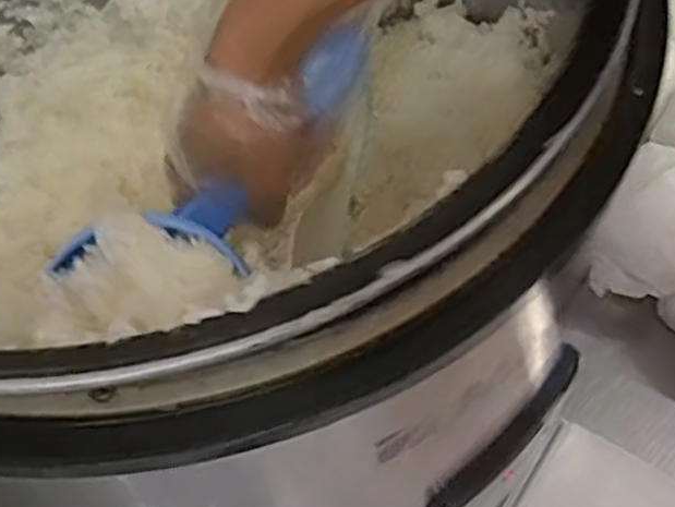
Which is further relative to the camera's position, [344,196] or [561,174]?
[344,196]

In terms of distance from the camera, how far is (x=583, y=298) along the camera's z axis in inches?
21.90

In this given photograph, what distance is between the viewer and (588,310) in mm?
557

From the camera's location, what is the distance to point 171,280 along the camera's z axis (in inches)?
13.32

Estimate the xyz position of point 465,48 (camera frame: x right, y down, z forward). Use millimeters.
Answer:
(64, -101, 406)

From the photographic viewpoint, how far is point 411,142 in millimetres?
405

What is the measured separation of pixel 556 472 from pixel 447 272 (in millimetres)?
290

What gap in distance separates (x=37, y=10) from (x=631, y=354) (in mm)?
421

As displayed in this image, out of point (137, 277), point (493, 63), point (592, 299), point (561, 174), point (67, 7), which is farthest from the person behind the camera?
point (592, 299)

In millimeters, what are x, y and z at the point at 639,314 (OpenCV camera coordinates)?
(211, 42, 543)

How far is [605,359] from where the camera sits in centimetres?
52.7

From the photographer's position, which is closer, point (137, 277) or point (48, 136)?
point (137, 277)

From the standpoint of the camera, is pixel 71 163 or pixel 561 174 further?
pixel 71 163

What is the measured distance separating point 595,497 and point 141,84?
37.6 cm

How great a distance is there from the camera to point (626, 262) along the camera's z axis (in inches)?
20.03

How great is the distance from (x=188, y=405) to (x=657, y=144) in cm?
39.6

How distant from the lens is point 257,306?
0.23 m

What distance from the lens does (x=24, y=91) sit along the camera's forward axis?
49.6 cm

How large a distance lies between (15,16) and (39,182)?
0.299 feet

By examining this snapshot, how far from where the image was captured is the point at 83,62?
51.8cm

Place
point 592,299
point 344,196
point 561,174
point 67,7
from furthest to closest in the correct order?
point 592,299
point 67,7
point 344,196
point 561,174

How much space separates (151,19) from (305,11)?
0.22 metres

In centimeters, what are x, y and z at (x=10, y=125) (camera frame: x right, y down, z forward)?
(-18.3, -7.1, 49.1)
